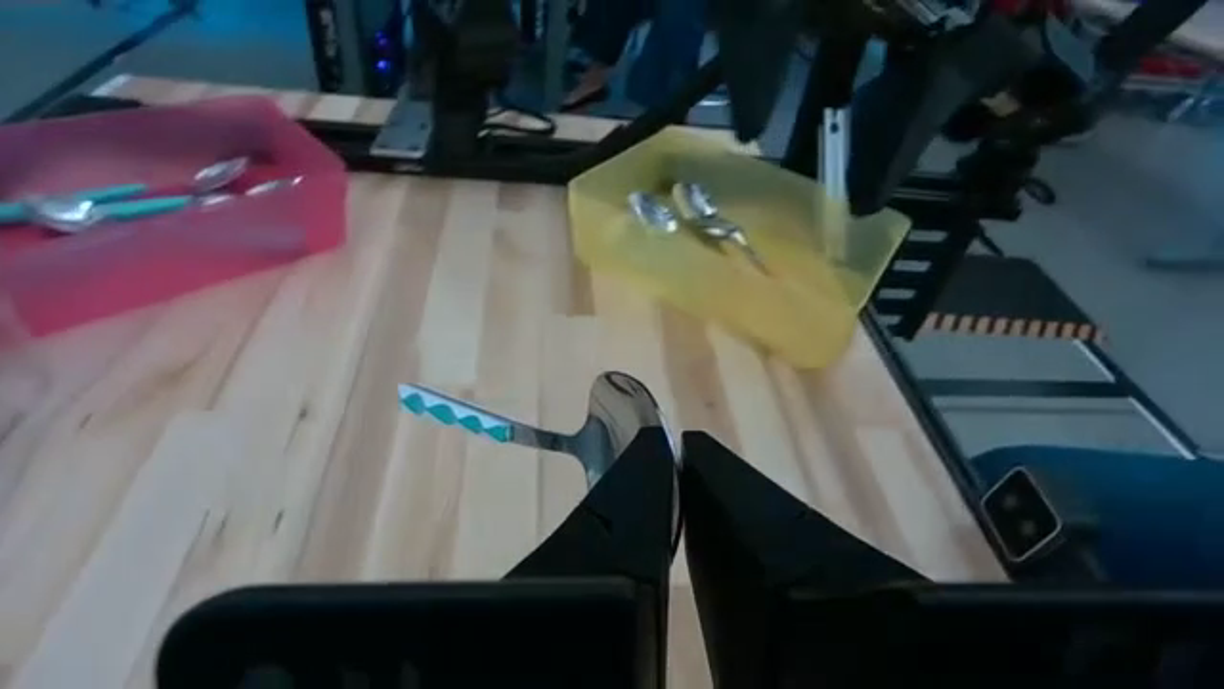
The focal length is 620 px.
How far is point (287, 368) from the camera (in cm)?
40.9
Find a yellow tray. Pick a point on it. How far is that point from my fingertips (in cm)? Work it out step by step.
Where the fingertips would meet: pixel (675, 458), depth ≈ 11.0 cm
Yellow tray: pixel (788, 307), depth ≈ 45.3 cm
Ahead = object depth − fingertip depth = 45.3 − 11.0 = 34.3 cm
Right of the fingertips ≈ 11.4 cm
Down from the fingertips ≈ -5.1 cm
Total distance = √(ahead² + right² + down²) = √(34.3² + 11.4² + (-5.1)²) = 36.5 cm
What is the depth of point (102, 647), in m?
0.27
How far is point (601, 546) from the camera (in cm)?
6.5
